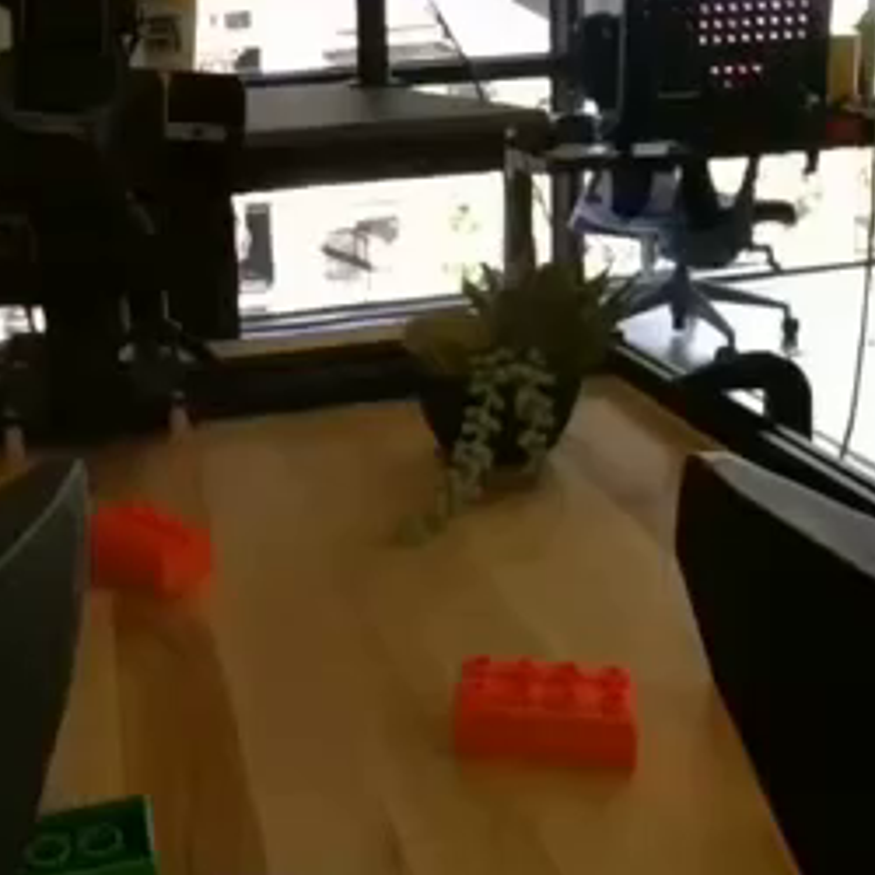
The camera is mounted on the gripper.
The camera's distance to the small potted plant at (512, 351) comes out to 63 cm.
In the real world, the longest dimension of the red-orange block at (540, 712) is about 6 cm.
The red-orange block at (540, 712) has a width of 3 cm.
The picture puts the red-orange block at (540, 712) at a depth of 40 cm.
